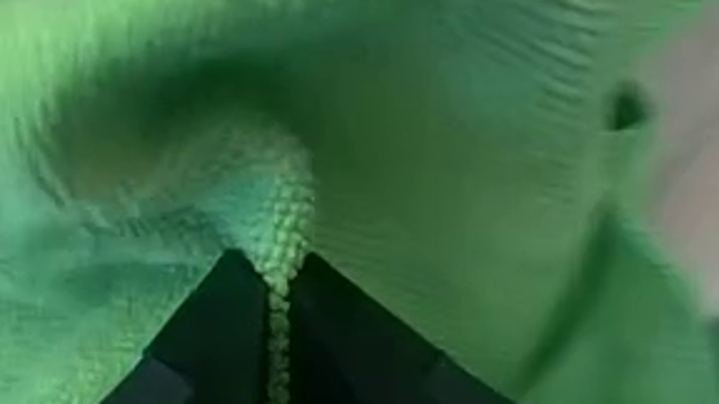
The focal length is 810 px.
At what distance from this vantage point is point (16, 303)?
0.109 m

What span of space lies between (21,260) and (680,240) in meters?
0.152

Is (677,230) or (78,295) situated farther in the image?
(677,230)

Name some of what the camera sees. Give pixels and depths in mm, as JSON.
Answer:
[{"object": "green towel", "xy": [345, 23], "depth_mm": 93}]

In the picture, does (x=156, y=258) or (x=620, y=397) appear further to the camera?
(x=620, y=397)

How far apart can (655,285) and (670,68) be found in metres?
0.047

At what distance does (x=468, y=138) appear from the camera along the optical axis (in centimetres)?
11.8

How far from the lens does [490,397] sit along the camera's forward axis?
0.071 meters

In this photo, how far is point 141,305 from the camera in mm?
104

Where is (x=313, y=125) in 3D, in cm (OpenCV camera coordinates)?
(-0.6, -1.0, 10.8)

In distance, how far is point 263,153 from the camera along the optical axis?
0.098 meters

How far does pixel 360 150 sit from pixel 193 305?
0.125 feet

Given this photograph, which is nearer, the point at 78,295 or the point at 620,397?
the point at 78,295

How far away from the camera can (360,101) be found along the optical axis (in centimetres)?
10.8

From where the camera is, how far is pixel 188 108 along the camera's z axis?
0.316ft

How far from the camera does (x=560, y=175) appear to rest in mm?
127

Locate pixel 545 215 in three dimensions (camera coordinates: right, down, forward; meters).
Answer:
(0.028, 0.002, 0.133)

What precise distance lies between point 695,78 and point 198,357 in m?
0.143
